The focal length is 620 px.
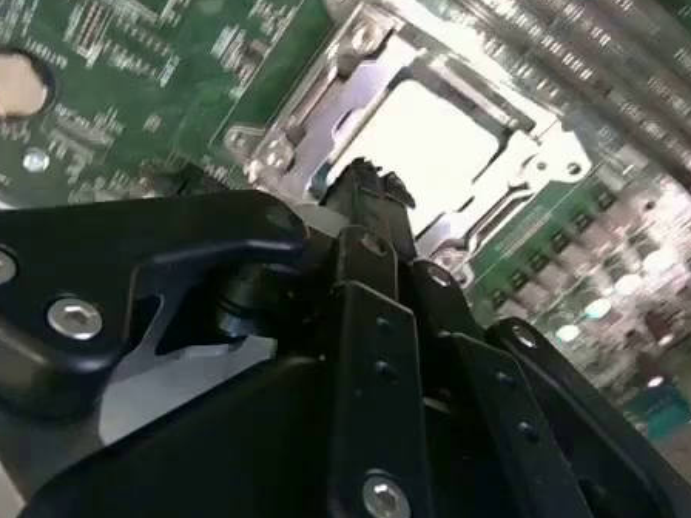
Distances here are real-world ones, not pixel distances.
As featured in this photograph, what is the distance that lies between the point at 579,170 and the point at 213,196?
13.7 cm

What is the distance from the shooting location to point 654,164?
19.9 centimetres

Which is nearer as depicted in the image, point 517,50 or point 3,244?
point 3,244

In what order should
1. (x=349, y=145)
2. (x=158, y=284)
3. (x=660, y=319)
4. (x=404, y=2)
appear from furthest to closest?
(x=660, y=319)
(x=349, y=145)
(x=404, y=2)
(x=158, y=284)

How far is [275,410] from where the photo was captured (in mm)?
77

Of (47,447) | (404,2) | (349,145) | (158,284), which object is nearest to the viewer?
(47,447)

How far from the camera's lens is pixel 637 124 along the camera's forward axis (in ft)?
0.628

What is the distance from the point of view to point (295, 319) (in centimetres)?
11.4

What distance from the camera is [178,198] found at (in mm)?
101

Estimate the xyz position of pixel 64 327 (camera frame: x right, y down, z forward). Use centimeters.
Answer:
(-3.2, 0.8, 6.9)

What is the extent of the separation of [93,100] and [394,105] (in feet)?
0.309

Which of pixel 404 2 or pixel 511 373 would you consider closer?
pixel 511 373

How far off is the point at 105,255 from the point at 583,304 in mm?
194

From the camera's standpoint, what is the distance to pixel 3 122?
0.628ft

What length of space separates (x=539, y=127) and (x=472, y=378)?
119 mm

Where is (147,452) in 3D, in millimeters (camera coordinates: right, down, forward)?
(-21, 20, 64)

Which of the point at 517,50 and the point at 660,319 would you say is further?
the point at 660,319

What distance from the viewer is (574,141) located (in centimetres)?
19.2

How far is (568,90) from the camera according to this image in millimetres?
183

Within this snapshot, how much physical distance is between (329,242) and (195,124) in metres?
0.091

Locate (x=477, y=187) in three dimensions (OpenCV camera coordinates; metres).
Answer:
(0.042, -0.023, 0.198)

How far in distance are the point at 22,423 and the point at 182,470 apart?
0.78 inches

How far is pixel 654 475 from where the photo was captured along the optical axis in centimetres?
9.4
